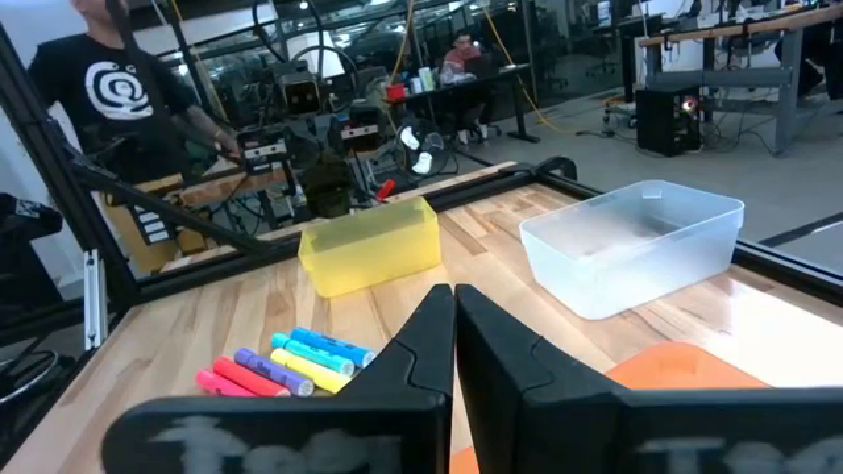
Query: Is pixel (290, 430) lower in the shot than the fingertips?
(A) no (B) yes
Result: B
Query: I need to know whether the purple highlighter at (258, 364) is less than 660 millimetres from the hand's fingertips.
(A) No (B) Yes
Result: B
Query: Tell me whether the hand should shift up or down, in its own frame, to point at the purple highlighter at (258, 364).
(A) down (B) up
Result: A
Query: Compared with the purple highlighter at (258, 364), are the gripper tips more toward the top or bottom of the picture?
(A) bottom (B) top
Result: B
